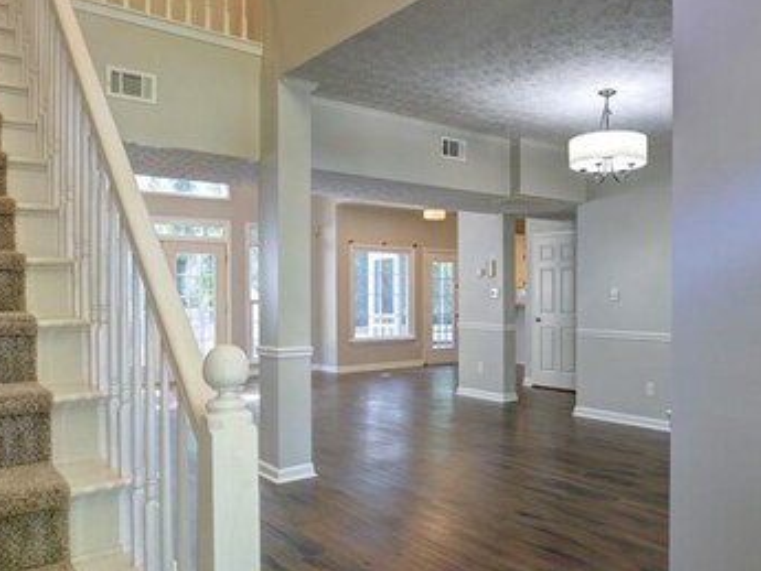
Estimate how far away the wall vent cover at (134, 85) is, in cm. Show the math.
Opposite edges: (106, 81), (157, 89)
Actual size ≈ 29.9 cm
Size in the image = √((157 - 106)² + (89 - 81)²) = 52 px
Focal length ≈ 650 px
Depth = focal length · actual size / size in the image = 650 · 29.9 / 52 = 373.8 cm
